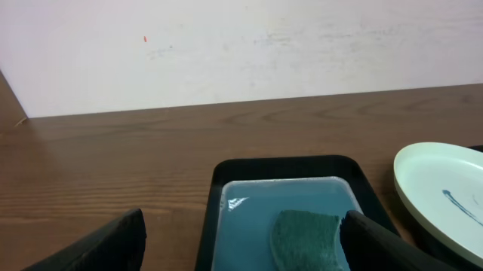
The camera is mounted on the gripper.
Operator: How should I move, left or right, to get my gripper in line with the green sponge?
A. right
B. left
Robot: A
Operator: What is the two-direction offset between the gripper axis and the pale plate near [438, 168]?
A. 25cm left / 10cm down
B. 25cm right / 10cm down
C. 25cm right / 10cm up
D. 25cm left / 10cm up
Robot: B
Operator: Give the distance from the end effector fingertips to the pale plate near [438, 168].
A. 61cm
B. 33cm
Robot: B
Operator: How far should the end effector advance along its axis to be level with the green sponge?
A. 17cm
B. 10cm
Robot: B
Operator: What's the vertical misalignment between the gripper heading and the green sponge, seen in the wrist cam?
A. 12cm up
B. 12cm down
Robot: B
